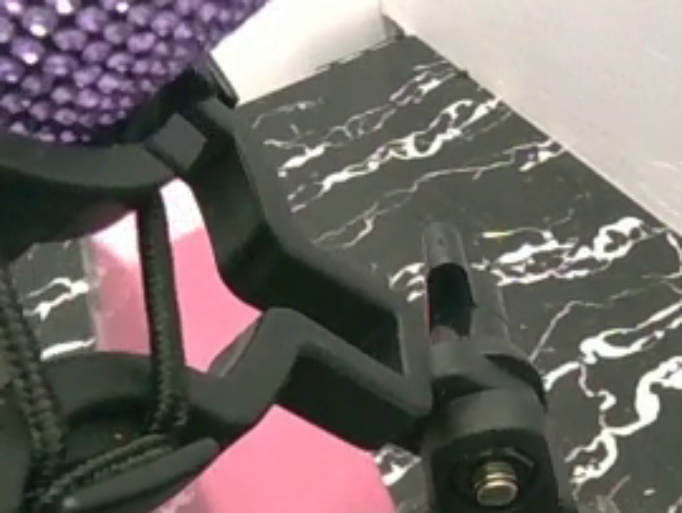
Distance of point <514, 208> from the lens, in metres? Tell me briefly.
Looking through the camera, point <514, 208> is about 0.629m away.
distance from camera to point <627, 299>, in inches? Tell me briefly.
In camera coordinates, point <627, 299> has a depth of 21.9in.
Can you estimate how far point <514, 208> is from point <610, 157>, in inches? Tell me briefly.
As the crow flies, point <610, 157> to point <514, 208> is 2.8in.
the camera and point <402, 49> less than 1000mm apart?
yes
